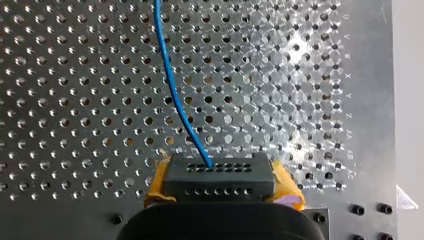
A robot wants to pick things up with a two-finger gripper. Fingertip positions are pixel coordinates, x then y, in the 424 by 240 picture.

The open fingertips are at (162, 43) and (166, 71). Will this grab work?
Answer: No

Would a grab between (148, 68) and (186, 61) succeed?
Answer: Yes

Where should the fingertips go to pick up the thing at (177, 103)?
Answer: [[145, 25], [200, 154]]

